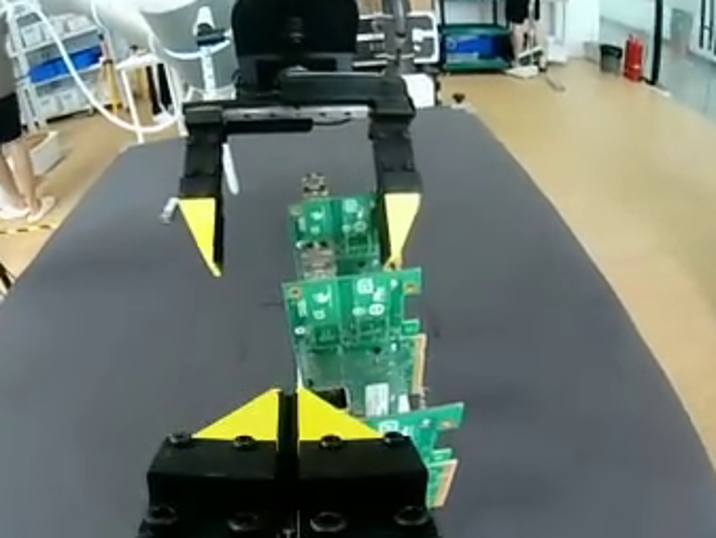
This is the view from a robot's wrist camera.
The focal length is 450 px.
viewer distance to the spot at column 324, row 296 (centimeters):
20.9
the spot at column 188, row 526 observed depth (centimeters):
7.0
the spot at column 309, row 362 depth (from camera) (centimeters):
23.7
